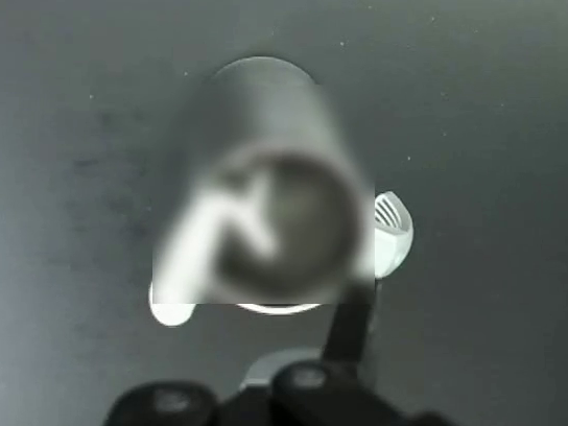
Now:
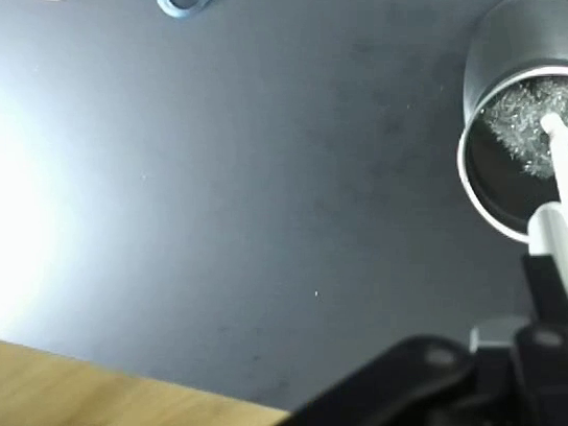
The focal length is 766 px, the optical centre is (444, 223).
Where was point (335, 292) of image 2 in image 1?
hidden
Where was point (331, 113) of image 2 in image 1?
[68, 234]
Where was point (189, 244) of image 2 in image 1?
out of view
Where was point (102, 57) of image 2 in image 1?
out of view
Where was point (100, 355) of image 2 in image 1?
out of view
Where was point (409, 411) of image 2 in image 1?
on the gripper
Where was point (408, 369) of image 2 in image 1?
on the gripper
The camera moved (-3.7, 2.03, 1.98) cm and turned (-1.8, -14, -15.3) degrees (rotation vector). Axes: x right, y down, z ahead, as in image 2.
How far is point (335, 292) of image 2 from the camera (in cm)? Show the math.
In image 1: hidden, so can't triangulate
Depth by eye ≈ 65.8 cm
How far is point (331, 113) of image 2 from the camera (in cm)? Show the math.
In image 1: (68, 234)
Lens distortion: small
With the camera's turn undone = (68, 234) rotated by (1.8, 14, 15.3) degrees = (289, 142)
Shift in x = 289 − 331 = -42 px
Pixels from centre = 289 − 444 = -155 px
Depth = (focal length × move right − pixels from centre × move ahead) / shift = (766 × (-3.7) − (-155) × 1.98) / (-42) = (-2834.2 − (-306.9)) / (-42) = -2527.3 / (-42) = 60.2 cm
